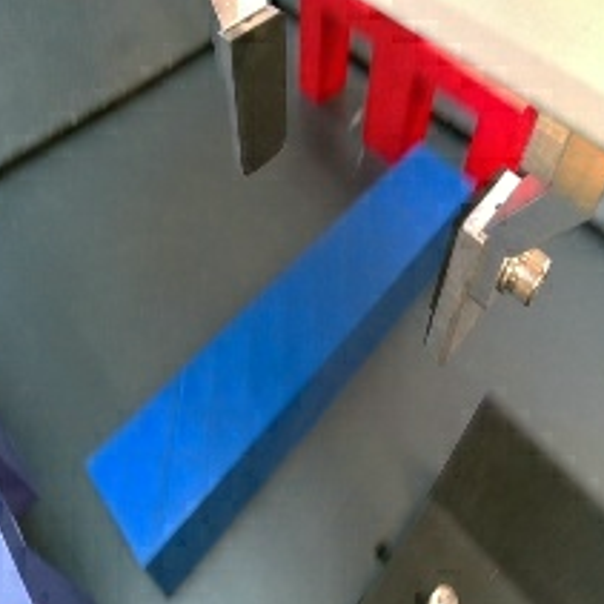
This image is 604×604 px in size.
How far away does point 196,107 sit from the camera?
319 mm

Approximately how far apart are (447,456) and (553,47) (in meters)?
0.16

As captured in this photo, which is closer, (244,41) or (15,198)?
(244,41)

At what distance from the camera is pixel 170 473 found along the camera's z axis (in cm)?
15.6

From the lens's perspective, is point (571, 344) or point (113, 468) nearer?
point (113, 468)

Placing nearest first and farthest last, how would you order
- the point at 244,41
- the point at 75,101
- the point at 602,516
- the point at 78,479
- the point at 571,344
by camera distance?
the point at 244,41, the point at 602,516, the point at 78,479, the point at 571,344, the point at 75,101

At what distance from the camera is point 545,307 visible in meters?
0.24

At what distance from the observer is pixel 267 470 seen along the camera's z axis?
0.19 m

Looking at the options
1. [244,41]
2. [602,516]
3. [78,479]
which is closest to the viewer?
[244,41]

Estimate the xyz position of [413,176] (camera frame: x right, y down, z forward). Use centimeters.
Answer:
(5.9, -4.9, 23.5)

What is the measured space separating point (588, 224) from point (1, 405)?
0.33 metres

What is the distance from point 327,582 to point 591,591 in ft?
0.31

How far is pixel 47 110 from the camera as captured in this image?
0.948 ft

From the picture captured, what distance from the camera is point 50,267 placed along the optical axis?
247 millimetres

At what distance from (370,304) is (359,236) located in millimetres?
31

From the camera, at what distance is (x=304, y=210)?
0.895 feet

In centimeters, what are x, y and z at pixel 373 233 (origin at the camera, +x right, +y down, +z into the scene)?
(3.4, -2.5, 21.4)

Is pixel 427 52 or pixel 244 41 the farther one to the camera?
pixel 427 52

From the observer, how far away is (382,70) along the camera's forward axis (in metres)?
0.27

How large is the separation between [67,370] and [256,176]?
138 millimetres

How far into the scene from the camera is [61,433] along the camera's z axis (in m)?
0.20

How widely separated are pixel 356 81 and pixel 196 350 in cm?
20.6

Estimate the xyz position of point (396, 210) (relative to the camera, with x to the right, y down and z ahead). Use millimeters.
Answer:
(47, -34, 222)
